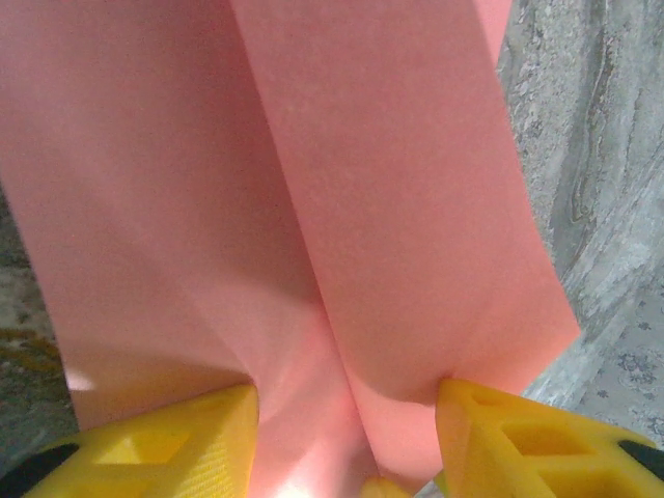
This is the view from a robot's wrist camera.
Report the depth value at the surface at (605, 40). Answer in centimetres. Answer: approx. 13.4 centimetres
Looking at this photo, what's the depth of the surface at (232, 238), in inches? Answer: approx. 2.7 inches
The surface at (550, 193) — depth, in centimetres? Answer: approx. 15.9 centimetres
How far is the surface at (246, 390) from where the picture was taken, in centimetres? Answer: approx. 8.4 centimetres
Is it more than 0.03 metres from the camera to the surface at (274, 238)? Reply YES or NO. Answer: YES
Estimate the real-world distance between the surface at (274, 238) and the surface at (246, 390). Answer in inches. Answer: approx. 1.3 inches
